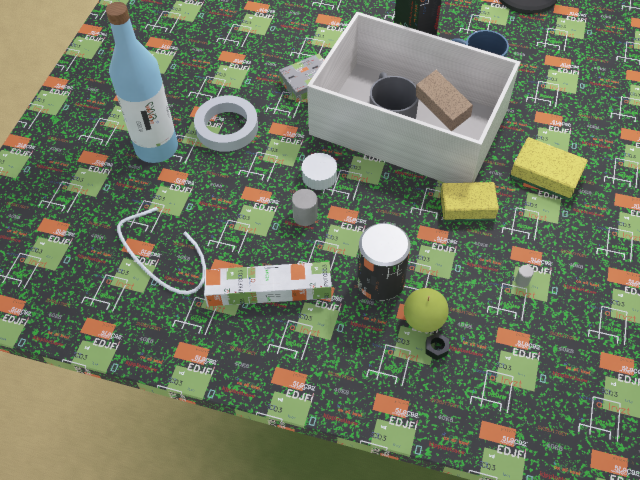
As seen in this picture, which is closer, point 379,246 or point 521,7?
point 379,246

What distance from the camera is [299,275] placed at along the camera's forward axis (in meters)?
1.16

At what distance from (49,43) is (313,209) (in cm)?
173.4

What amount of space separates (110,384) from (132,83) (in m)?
0.96

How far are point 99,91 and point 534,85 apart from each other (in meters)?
0.81

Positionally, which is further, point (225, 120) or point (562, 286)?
point (225, 120)

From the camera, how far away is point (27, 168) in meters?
1.33

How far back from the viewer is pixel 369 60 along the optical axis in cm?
143.0

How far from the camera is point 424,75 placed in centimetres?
139.8

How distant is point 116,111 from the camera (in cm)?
139.7

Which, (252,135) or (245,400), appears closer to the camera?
(245,400)

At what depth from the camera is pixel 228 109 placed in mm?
1387

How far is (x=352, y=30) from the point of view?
4.446 ft

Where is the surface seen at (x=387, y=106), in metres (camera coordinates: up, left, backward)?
(0.239, -0.121, -1.370)

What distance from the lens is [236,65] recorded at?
1458 mm

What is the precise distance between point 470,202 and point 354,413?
392 mm

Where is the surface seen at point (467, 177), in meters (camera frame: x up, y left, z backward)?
(0.103, -0.242, -1.261)
